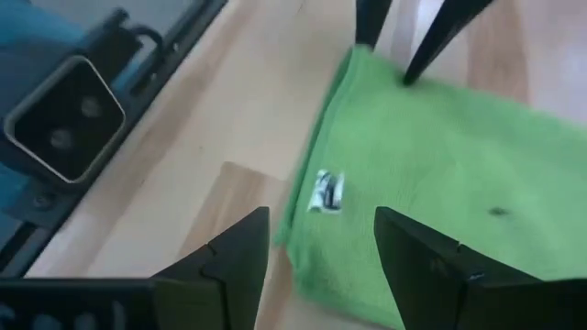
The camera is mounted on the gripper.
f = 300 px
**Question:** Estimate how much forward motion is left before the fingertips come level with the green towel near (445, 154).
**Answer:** around 7.4 centimeters

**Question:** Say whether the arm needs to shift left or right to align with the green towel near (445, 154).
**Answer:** right

